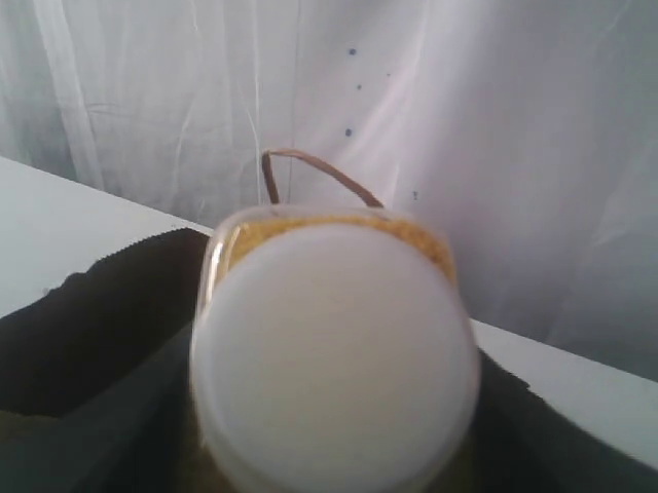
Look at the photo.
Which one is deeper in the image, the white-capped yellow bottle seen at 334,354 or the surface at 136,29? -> surface at 136,29
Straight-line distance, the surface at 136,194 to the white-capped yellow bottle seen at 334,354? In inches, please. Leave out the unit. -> 37.8
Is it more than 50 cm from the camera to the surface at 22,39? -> Yes.
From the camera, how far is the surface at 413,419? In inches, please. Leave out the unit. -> 2.3
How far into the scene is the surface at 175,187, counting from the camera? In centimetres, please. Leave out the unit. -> 89.6
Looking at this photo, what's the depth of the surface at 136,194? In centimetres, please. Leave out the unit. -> 95.1
